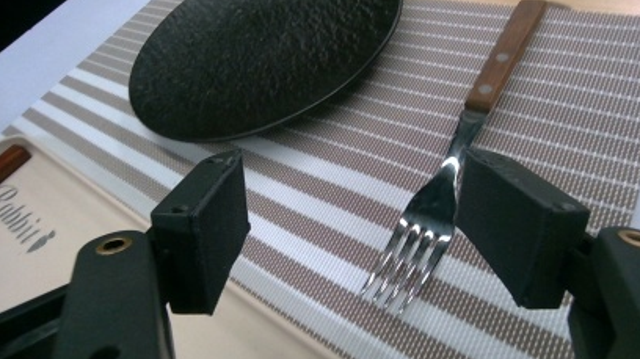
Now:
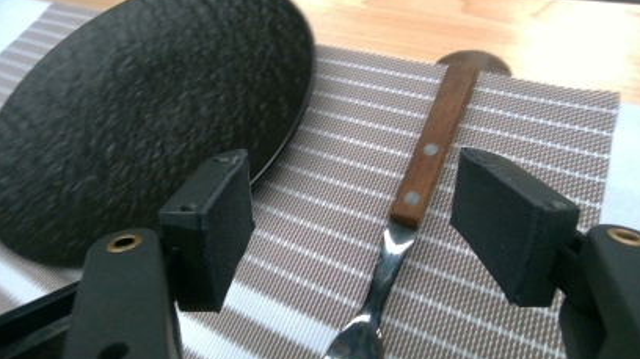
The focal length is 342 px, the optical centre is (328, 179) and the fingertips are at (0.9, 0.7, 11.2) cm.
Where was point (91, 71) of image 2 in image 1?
[209, 20]
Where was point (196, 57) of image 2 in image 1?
[295, 7]
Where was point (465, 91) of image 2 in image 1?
[534, 18]
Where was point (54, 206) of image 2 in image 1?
[184, 108]
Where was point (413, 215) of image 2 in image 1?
[487, 100]
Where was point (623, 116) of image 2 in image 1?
out of view
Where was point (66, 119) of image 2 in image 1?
[191, 53]
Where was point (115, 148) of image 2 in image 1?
[229, 72]
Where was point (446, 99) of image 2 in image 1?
[516, 24]
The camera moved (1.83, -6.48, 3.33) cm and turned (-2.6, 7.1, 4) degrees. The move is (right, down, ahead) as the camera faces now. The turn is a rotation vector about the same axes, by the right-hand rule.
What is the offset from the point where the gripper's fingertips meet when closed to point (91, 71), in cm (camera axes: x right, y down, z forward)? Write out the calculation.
In image 1: (209, 20)
Lens distortion: small
With the camera's turn undone = (209, 20) rotated by (2.6, -7.1, -4) degrees = (143, 2)
Parallax in y = 2 - 71 = -69 px
Pixels from centre = 2 - 179 = -177 px
Depth = (focal length * move down - pixels from centre * move ahead) / parallax = (342 * (-6.48) - (-177) * 3.33) / (-69) = (-2216.16 - (-589.41)) / (-69) = -1626.75 / (-69) = 23.6 cm
Right of the camera ≈ -16.5 cm
Down from the camera ≈ -7.6 cm
Offset = (right, down, depth) - fingertips = (-16.5, -7.6, 23.6) - (0.9, 0.7, 11.2) = (-17.4, -8.3, 12.4) cm
Between the fingers? no
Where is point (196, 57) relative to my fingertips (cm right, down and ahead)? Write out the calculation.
In image 1: (295, 7)
Lens distortion: small
With the camera's turn undone = (295, 7) rotated by (2.6, -7.1, -4) degrees = (237, -13)
Parallax in y = -13 - 57 = -70 px
Pixels from centre = -13 - 179 = -192 px
Depth = (focal length * move down - pixels from centre * move ahead) / parallax = (342 * (-6.48) - (-192) * 3.33) / (-70) = (-2216.16 - (-639.36)) / (-70) = -1576.8 / (-70) = 22.5 cm
Right of the camera ≈ -8.8 cm
Down from the camera ≈ -8.2 cm
Offset = (right, down, depth) - fingertips = (-8.8, -8.2, 22.5) - (0.9, 0.7, 11.2) = (-9.7, -8.9, 11.3) cm
Between the fingers? no
